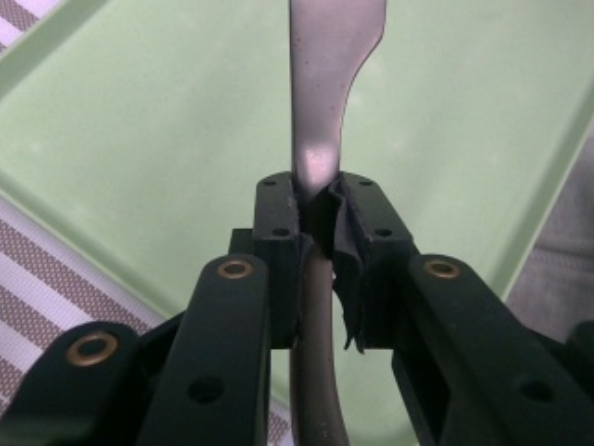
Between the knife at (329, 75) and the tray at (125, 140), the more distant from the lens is the tray.
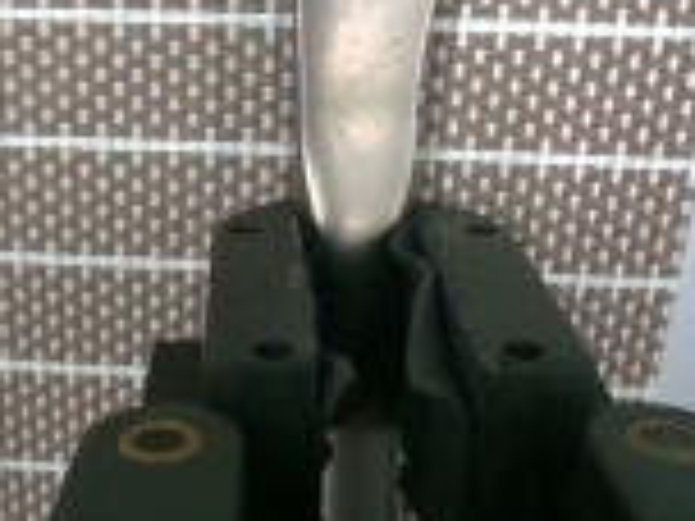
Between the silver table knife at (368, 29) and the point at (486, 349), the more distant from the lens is the silver table knife at (368, 29).
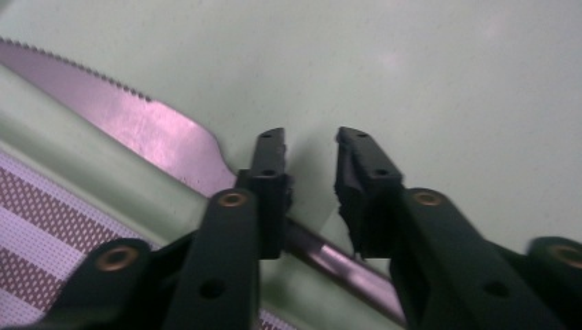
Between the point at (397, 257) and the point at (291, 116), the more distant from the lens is the point at (291, 116).
